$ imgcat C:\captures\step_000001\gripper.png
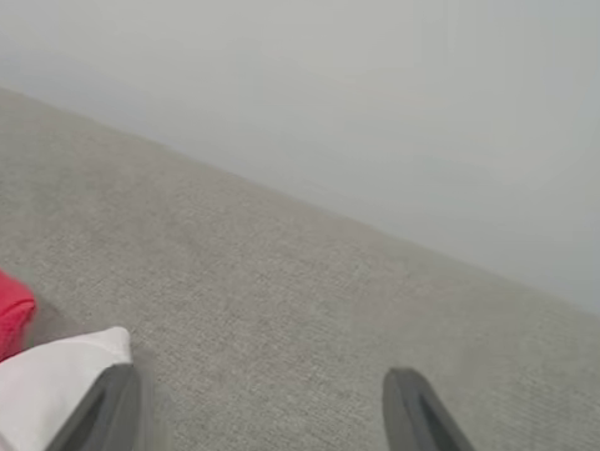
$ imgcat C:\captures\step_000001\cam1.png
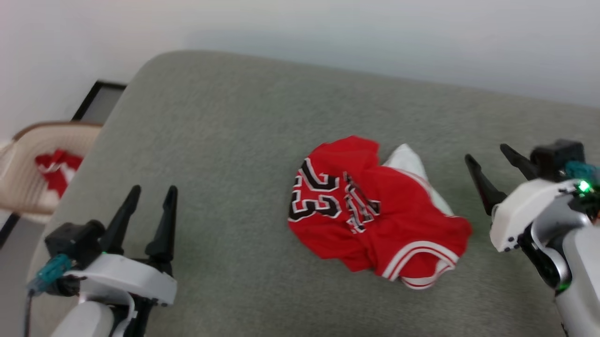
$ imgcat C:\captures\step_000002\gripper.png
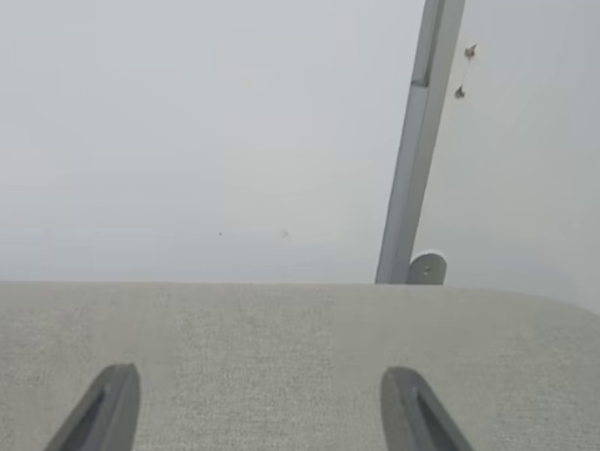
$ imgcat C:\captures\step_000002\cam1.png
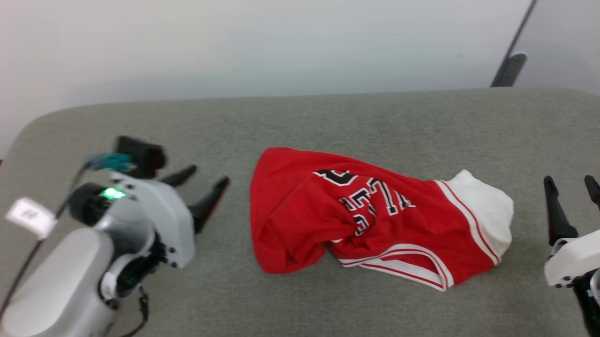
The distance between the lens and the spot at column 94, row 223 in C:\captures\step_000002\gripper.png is 22.8 inches.
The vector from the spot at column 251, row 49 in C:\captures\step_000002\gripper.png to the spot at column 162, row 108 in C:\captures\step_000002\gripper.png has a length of 3.6 inches.
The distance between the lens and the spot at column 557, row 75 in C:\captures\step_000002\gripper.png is 25.1 inches.
